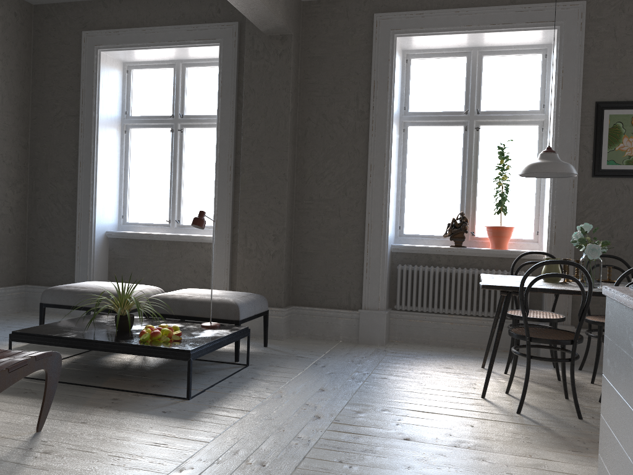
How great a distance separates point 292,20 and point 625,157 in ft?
10.0

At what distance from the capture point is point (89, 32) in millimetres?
5668

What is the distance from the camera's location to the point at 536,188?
4981mm

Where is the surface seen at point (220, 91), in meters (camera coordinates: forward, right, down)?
(5.30, -1.15, -1.42)

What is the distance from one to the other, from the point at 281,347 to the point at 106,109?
3.22 m

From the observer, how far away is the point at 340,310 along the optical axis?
16.4 feet

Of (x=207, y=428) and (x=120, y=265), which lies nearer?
(x=207, y=428)

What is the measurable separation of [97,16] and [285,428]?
4880 mm

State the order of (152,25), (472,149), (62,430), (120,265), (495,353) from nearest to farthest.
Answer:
(62,430), (495,353), (472,149), (152,25), (120,265)

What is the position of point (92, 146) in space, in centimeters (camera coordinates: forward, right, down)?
(568, -257, -94)

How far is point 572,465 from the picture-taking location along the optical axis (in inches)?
99.1

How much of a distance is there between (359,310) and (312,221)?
933 mm

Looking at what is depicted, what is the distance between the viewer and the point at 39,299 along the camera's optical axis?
5880 mm

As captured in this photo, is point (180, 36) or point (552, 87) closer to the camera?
point (552, 87)

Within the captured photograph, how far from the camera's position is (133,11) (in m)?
5.57

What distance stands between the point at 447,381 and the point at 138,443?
2.11 metres

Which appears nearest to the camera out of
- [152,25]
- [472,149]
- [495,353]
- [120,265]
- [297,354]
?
[495,353]

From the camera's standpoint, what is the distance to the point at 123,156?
605 cm

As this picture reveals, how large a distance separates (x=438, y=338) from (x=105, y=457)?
3.26 meters

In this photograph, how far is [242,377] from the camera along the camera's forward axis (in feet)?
12.2

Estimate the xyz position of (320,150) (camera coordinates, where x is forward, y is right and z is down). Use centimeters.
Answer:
(509, -18, -81)

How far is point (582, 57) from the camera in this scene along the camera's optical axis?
4478 millimetres

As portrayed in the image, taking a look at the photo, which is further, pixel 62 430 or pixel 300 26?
pixel 300 26
